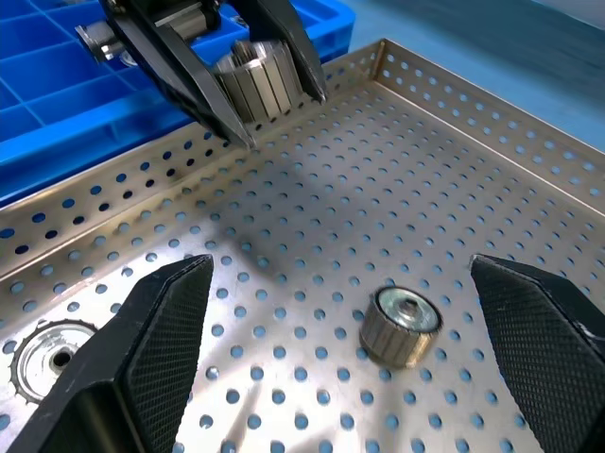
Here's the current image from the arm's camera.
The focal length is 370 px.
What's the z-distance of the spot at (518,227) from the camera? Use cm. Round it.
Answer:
26 cm.
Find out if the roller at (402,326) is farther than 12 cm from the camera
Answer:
Yes.
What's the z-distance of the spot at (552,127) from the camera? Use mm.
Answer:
281 mm.
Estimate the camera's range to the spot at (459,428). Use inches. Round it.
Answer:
7 in.
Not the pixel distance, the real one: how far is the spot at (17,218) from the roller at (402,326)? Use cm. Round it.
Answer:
19 cm.
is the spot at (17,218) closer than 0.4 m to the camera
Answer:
Yes.
